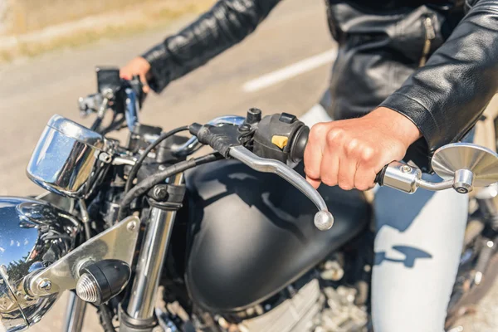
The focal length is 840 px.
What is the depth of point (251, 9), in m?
1.693
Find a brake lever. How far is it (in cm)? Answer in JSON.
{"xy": [289, 177], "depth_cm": 104.4}
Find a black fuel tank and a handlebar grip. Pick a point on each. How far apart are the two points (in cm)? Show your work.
Black fuel tank: at (257, 233), depth ≈ 128.3 cm
Handlebar grip: at (302, 146), depth ≈ 110.9 cm
Gap across the image ≈ 14.1 cm
Depth gap = 128.3 − 110.9 = 17.4 cm
Distance = √(gap across the image² + depth gap²) = √(14.1² + 17.4²) = 22.4 cm
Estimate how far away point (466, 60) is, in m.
1.158
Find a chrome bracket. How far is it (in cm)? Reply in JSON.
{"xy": [87, 254], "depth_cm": 115.8}
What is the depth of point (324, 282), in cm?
148.7
